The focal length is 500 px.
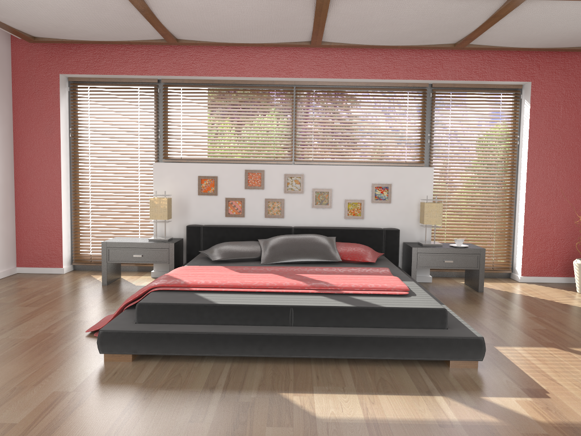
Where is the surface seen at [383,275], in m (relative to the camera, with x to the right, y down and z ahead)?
(0.70, 0.44, 3.82)

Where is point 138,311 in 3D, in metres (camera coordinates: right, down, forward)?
(-0.90, 0.56, 2.98)

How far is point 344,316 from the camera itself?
9.75 feet

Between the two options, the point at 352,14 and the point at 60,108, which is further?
the point at 60,108

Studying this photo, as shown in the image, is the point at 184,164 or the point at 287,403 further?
the point at 184,164

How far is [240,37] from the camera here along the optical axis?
15.1 feet

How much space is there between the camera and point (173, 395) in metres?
2.44

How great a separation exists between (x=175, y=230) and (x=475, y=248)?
3007 millimetres

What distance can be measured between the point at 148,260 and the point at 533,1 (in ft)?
12.8

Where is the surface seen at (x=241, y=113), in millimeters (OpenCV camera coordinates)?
(-530, -1130, 5432)

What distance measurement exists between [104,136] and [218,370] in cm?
360

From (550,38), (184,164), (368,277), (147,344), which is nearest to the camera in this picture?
(147,344)

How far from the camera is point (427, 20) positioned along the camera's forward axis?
13.1 ft

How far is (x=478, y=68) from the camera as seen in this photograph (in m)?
5.20

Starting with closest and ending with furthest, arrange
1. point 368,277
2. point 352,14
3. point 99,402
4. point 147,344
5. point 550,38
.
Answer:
point 99,402 < point 147,344 < point 368,277 < point 352,14 < point 550,38

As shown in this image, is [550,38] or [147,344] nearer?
[147,344]

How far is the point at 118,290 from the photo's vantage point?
15.2 feet

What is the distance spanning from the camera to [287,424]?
7.11 ft

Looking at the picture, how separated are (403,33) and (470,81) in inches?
50.8

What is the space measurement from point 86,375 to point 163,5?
9.02ft

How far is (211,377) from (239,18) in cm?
279

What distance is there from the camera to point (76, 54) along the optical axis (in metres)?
5.22

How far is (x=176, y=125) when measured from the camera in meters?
5.44
